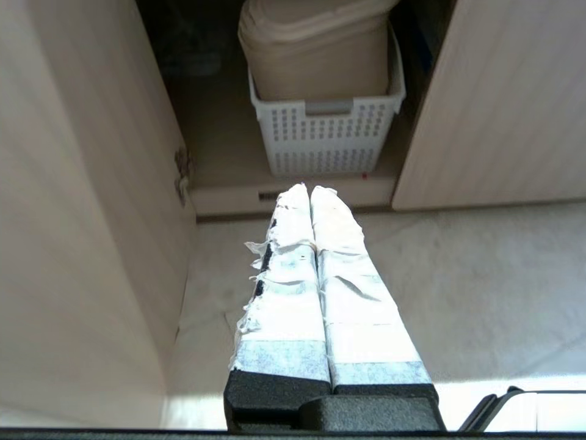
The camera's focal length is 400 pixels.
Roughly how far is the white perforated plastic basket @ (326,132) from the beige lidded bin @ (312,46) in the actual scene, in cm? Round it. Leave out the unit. 16
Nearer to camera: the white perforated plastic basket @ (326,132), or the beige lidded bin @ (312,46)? beige lidded bin
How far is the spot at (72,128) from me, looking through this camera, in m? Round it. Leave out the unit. 0.39
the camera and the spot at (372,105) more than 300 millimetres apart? Yes.
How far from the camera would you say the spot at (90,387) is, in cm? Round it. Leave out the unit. 41
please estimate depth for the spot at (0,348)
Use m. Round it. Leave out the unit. 0.29
